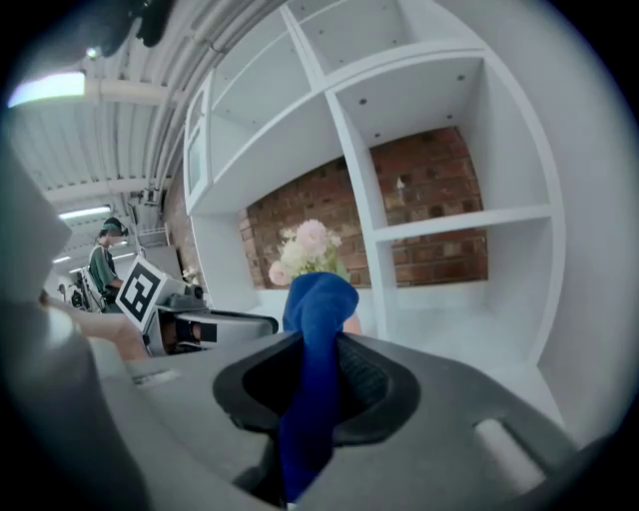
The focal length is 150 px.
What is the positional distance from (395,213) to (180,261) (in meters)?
2.952

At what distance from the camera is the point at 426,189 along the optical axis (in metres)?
0.379

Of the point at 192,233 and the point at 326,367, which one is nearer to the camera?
the point at 326,367

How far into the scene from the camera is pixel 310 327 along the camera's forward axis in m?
0.099

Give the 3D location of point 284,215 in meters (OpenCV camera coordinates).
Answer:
(-0.169, -0.183, 0.666)

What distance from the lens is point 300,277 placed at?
13.3cm

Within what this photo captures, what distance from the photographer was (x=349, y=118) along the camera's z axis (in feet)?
0.733

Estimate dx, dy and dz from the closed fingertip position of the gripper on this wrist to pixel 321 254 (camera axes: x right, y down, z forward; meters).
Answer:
(0.009, -0.055, 0.165)

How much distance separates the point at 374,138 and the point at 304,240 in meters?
0.319

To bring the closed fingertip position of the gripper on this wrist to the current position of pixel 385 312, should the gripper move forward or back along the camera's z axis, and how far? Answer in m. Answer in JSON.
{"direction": "forward", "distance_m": 0.100}

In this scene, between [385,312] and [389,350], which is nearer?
[389,350]

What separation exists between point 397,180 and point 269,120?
1.900ft

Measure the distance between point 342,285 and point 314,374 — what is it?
7.0 cm

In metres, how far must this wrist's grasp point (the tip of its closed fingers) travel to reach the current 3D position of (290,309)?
0.025

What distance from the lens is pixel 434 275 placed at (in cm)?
40.8

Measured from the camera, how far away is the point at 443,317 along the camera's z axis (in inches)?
11.76

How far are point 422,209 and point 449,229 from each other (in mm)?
321

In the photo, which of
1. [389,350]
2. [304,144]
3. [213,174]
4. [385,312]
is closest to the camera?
[389,350]

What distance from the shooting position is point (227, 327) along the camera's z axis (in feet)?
0.415

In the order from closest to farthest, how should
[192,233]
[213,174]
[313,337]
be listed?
[313,337], [213,174], [192,233]

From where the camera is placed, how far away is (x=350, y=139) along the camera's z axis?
0.182 metres

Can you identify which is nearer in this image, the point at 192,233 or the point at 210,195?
the point at 210,195

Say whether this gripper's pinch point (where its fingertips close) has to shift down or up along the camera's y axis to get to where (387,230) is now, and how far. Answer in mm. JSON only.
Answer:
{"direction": "up", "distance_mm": 85}

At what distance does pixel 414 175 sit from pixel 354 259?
34.6cm

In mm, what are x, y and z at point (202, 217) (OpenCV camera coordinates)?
(-547, -175, 578)

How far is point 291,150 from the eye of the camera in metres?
0.338

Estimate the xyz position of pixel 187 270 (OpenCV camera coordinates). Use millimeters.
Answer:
(-1573, 188, 1425)
